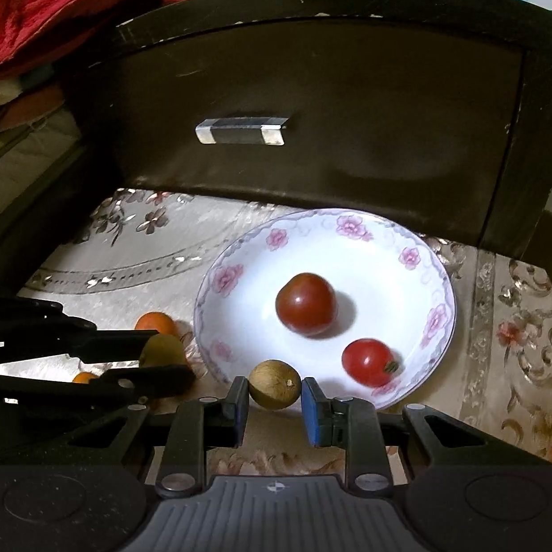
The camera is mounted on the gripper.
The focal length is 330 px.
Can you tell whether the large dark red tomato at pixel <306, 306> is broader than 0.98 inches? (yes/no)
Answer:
Yes.
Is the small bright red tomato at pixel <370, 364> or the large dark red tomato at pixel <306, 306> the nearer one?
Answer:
The small bright red tomato is closer.
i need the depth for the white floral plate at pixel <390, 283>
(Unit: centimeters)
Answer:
Roughly 24.6 centimeters.
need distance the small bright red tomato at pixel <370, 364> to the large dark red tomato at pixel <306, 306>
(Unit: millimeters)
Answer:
About 56 millimeters apart.
